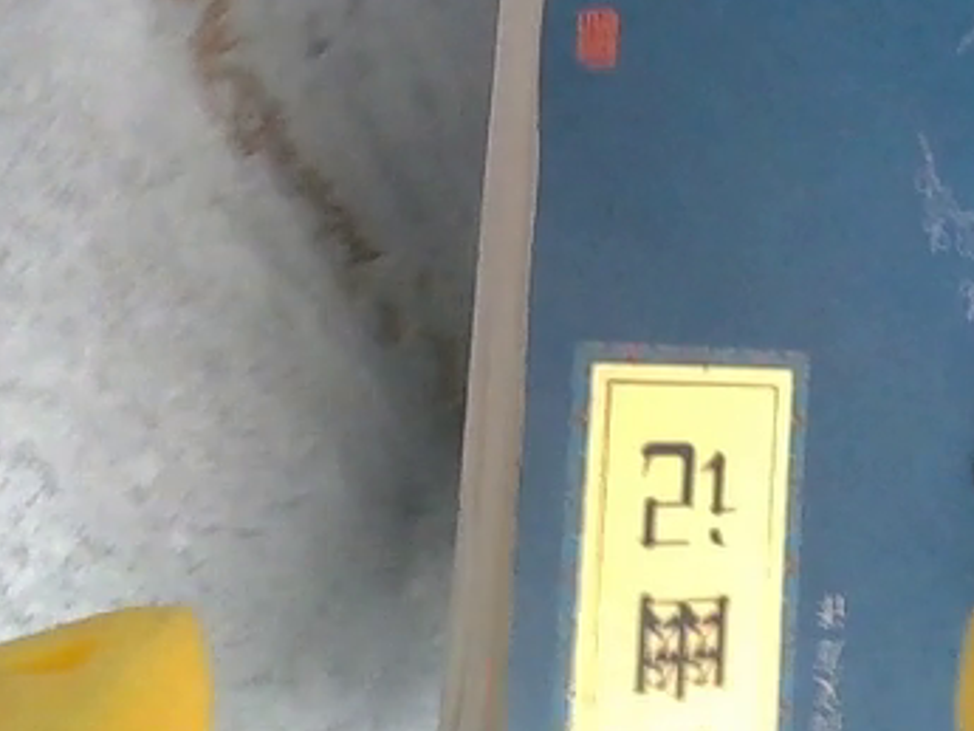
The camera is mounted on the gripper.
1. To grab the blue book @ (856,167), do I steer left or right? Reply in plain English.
To grasp the blue book @ (856,167), the jaws have to slide right.
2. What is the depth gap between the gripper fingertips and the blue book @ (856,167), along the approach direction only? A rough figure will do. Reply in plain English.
Moving straight along its axis, the tool tip reaches the level of the blue book @ (856,167) after 0.07 meters.
